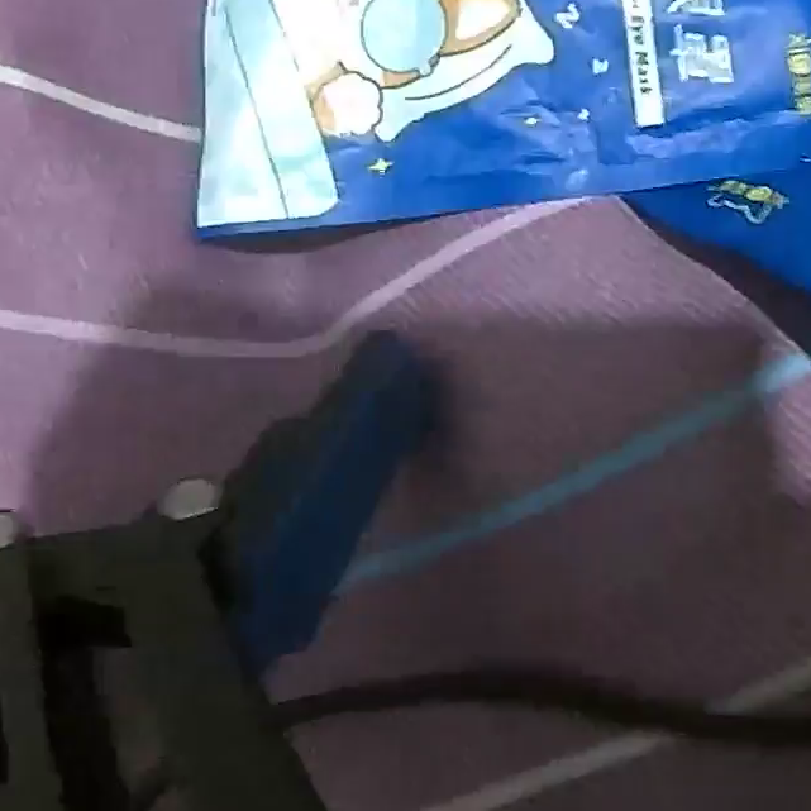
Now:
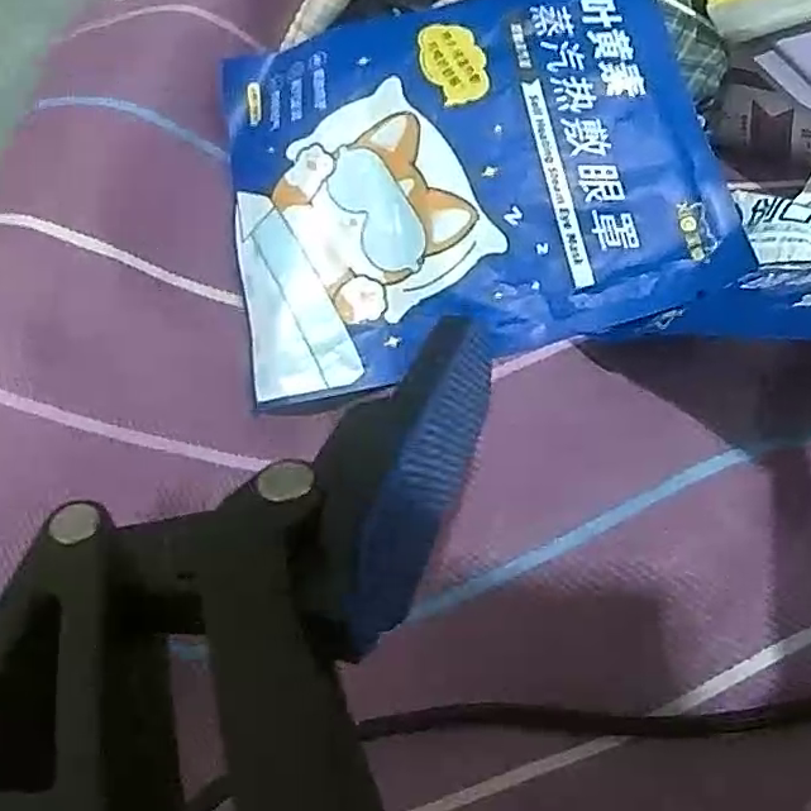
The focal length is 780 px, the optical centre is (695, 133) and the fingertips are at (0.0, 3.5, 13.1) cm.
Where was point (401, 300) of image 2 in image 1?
[401, 111]
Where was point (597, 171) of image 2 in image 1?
out of view
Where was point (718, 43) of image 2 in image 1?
out of view
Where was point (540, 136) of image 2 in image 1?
out of view
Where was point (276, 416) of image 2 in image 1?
[220, 250]
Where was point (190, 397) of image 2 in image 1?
[111, 263]
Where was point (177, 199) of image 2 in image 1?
[113, 4]
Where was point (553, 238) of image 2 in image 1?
[617, 54]
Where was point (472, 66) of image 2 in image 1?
out of view
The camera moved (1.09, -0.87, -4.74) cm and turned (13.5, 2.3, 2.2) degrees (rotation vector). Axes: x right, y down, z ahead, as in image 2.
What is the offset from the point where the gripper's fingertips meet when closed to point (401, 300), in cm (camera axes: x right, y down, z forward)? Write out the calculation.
Same point in image 1: (401, 111)
Lens distortion: too large to triangulate
Depth by eye ≈ 16.6 cm
Right of the camera ≈ -6.7 cm
Down from the camera ≈ 3.8 cm
From the fingertips = (right, down, depth) - fingertips = (-6.7, 3.8, 16.6) - (0.0, 3.5, 13.1) = (-6.7, 0.3, 3.5) cm
Is that point where the fingertips would close? no
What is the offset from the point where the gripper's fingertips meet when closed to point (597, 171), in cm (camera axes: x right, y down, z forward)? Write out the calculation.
Same point in image 1: out of view, so can't triangulate
Depth by eye ≈ 18.6 cm
Right of the camera = (x - centre x) × depth / focal length = (597 - 695) × 18.6 / 780 = -2.3 cm
Down from the camera = (y - centre y) × depth / focal length = (171 - 133) × 18.6 / 780 = 0.9 cm
From the fingertips = (right, down, depth) - fingertips = (-2.3, 0.9, 18.6) - (0.0, 3.5, 13.1) = (-2.3, -2.6, 5.5) cm
Is that point where the fingertips would close? no
